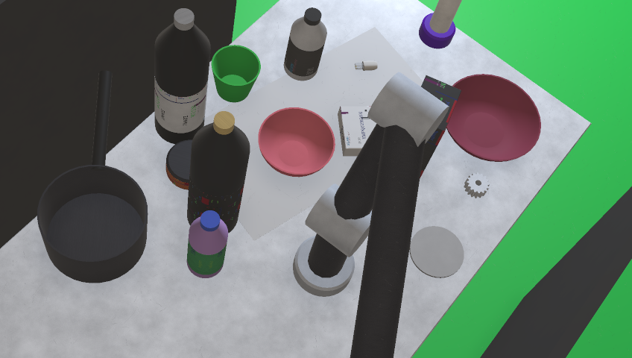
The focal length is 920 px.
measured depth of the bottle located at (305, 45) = 1.7 meters.
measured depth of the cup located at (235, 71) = 1.7 meters.
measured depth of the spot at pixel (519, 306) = 2.3 meters.
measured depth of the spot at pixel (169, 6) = 2.0 meters.
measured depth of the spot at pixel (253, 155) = 1.7 meters.
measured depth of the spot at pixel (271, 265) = 1.6 meters.
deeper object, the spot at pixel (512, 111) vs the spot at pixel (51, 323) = The spot at pixel (512, 111).
